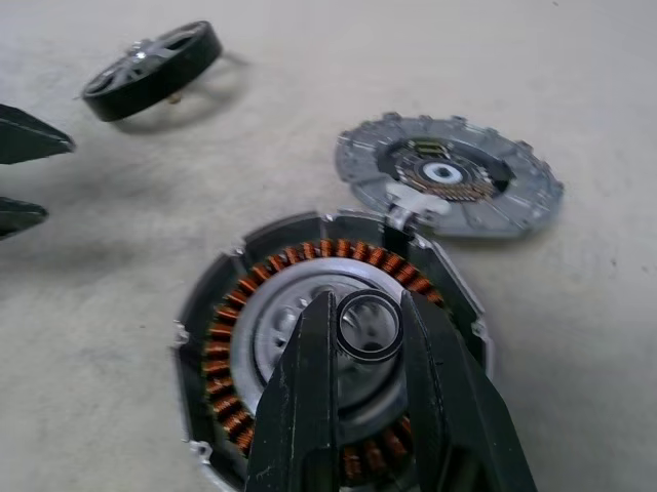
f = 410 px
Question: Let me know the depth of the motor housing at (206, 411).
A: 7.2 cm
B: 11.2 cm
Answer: B

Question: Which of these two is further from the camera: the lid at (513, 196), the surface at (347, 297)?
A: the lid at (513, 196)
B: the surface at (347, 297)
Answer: A

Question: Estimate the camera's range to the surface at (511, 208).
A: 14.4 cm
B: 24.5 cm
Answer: A

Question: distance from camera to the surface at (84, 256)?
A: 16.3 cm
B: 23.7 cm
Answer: A

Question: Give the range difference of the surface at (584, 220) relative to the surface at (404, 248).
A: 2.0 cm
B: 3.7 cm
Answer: A

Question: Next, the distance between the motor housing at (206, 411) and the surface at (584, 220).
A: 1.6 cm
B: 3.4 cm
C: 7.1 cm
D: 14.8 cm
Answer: D

